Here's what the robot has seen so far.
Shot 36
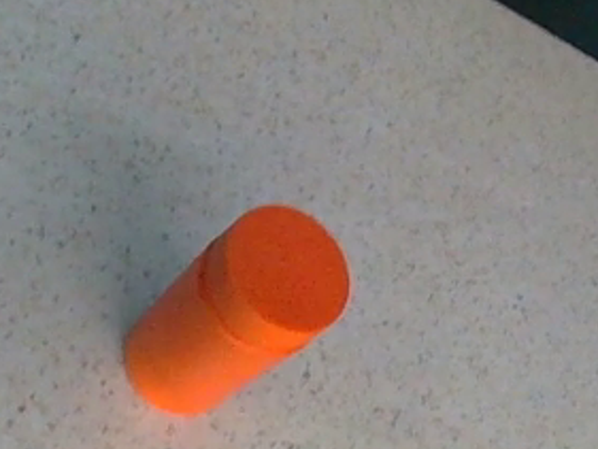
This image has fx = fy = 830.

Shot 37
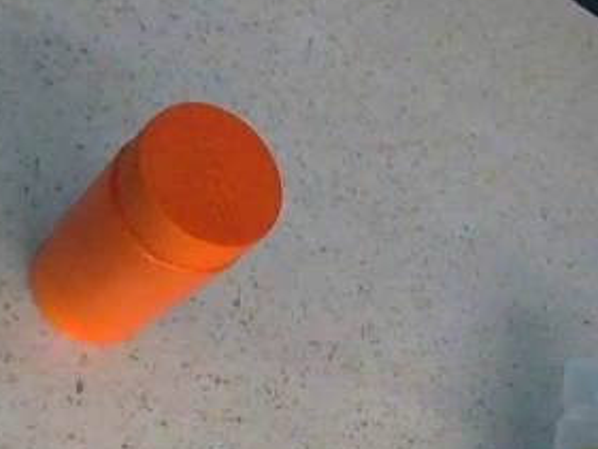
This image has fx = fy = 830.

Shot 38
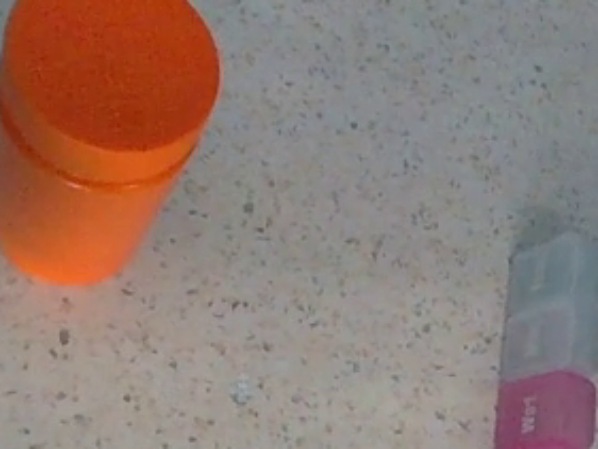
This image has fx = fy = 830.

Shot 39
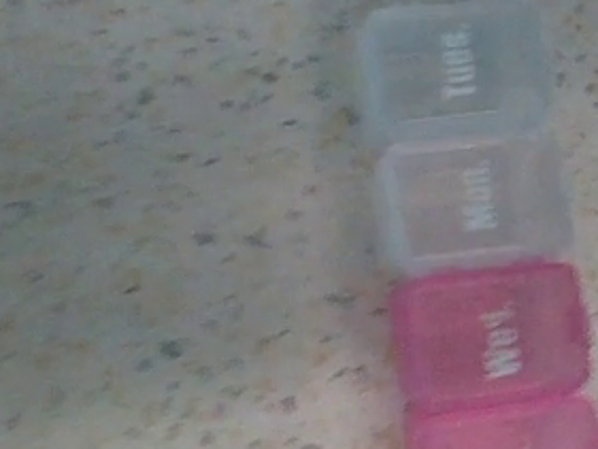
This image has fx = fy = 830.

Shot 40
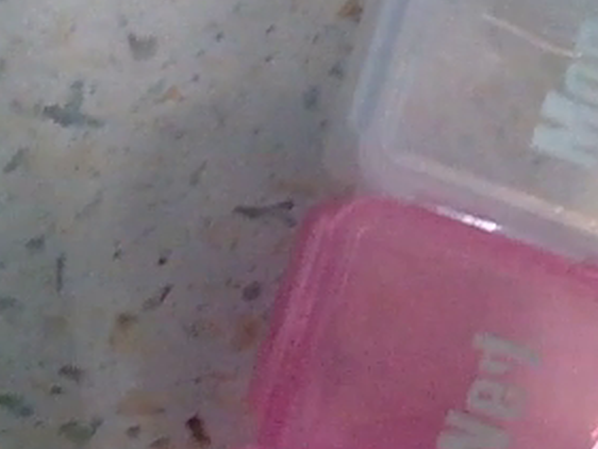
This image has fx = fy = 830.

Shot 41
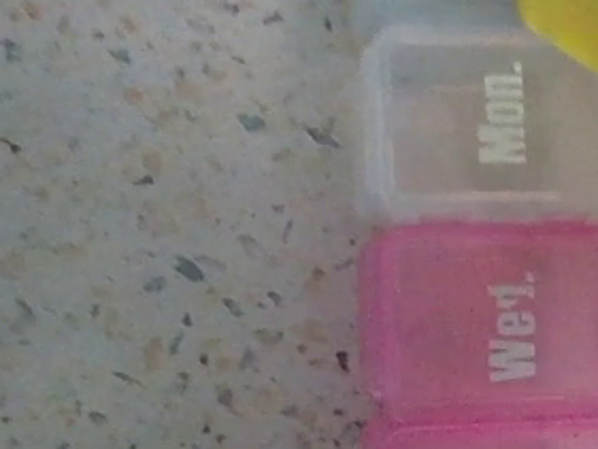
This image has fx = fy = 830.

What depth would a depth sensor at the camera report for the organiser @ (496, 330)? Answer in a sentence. The camera sees the organiser @ (496, 330) at a depth of 0.119 m.
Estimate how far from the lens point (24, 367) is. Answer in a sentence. Point (24, 367) has a depth from the camera of 0.131 m.
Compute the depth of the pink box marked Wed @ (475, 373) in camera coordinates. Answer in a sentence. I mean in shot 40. The distance from the camera to the pink box marked Wed @ (475, 373) is 0.078 m.
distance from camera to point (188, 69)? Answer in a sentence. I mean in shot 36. The camera is separated from point (188, 69) by 0.462 m.
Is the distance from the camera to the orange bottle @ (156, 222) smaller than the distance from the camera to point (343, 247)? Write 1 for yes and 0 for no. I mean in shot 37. 1
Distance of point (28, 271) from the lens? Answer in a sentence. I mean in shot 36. Point (28, 271) sits 0.364 m from the camera.
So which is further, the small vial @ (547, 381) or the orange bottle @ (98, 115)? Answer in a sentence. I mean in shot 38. Between the small vial @ (547, 381) and the orange bottle @ (98, 115), the more distant from the lens is the small vial.
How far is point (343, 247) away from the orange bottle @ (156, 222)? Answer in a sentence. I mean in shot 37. The distance separating point (343, 247) and the orange bottle @ (156, 222) is roughly 0.191 m.
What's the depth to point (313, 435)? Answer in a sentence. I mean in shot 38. The camera depth at point (313, 435) is 0.299 m.
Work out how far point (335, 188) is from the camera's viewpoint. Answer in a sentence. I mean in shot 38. Point (335, 188) has a depth from the camera of 0.339 m.
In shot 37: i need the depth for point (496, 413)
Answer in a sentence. The range from the camera to point (496, 413) is 0.445 m.
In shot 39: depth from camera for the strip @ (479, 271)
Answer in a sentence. The image puts the strip @ (479, 271) at a depth of 0.172 m.
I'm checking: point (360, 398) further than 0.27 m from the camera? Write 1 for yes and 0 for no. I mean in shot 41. 0
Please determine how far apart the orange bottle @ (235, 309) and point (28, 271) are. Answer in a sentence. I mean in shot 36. distance from the orange bottle @ (235, 309) to point (28, 271) is roughly 0.124 m
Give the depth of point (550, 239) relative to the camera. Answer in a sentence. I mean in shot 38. Judging by eye, point (550, 239) is 0.370 m from the camera.
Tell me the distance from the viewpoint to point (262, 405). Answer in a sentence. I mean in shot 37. From where the picture was taken, point (262, 405) is about 0.367 m away.
